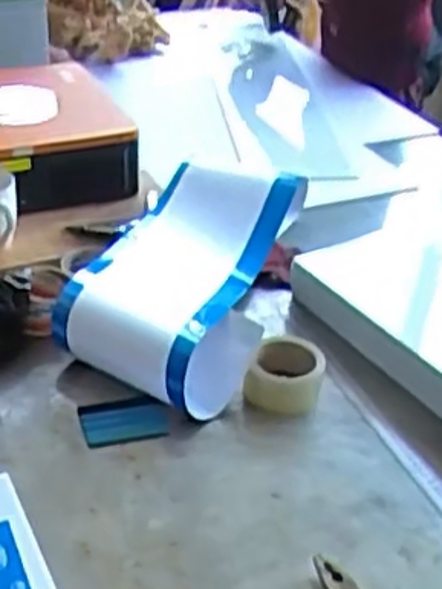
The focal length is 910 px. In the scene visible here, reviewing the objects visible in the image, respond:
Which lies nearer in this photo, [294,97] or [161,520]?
[161,520]

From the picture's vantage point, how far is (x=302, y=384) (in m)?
1.08

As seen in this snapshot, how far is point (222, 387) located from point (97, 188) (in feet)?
1.64

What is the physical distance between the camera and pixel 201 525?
92.9cm

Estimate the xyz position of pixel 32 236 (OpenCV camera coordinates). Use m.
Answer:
(-0.286, -0.087, 1.379)

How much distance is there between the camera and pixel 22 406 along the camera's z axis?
1.10 metres

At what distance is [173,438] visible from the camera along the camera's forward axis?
3.415 feet

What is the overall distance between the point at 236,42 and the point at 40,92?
2.354ft

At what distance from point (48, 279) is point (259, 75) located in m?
1.10

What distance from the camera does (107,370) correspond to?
1081 millimetres

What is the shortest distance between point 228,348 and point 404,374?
217mm

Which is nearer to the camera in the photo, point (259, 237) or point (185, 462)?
point (185, 462)

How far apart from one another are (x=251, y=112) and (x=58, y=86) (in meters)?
0.62

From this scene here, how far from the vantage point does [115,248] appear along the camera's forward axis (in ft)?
4.09

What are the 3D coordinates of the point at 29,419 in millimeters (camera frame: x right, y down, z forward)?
(-224, 147, 1047)

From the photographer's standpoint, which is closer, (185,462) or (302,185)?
(185,462)

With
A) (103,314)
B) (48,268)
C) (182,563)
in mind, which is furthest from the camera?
(48,268)

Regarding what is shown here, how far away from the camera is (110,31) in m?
2.03

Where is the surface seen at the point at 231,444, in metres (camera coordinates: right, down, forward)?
(0.012, 0.173, 1.039)

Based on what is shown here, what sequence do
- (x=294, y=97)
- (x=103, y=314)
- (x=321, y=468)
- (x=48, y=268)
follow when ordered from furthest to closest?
1. (x=294, y=97)
2. (x=48, y=268)
3. (x=103, y=314)
4. (x=321, y=468)

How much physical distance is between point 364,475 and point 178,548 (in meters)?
0.22

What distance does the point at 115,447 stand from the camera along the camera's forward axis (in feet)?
3.34

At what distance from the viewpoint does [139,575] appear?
0.87m
